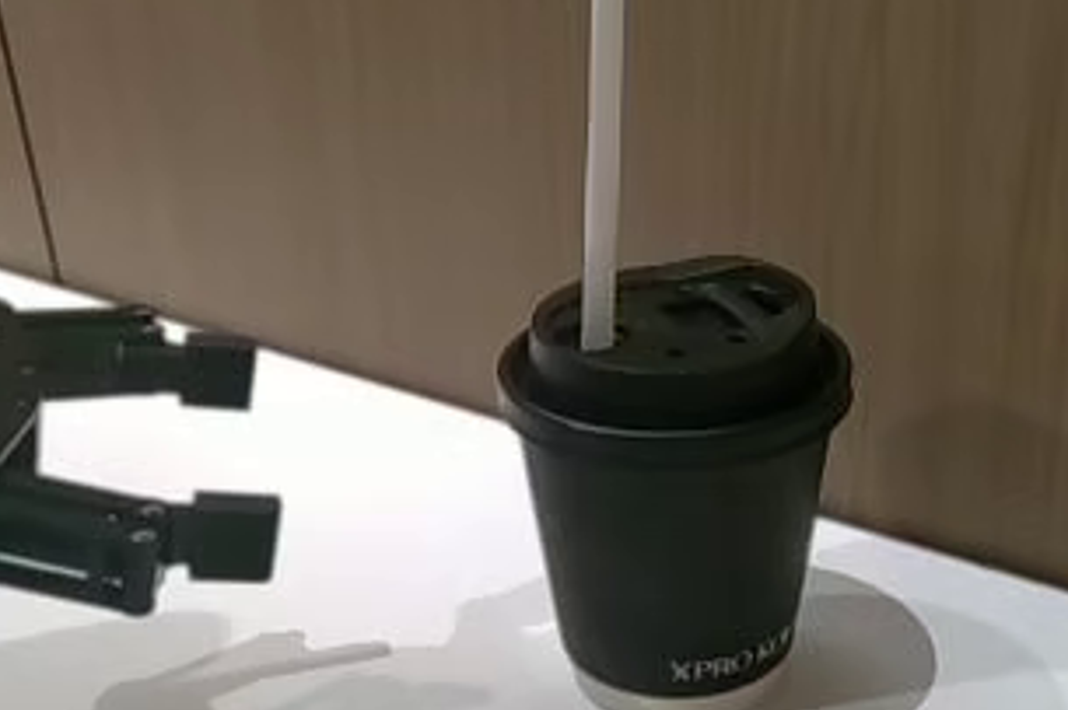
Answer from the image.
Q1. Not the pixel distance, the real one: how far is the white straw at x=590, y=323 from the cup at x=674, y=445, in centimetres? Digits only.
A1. 4.0

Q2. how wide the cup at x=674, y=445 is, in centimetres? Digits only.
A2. 7.5

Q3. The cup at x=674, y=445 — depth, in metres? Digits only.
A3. 0.319

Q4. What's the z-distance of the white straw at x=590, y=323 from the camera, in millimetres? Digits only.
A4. 337

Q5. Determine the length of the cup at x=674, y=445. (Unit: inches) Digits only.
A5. 4.7

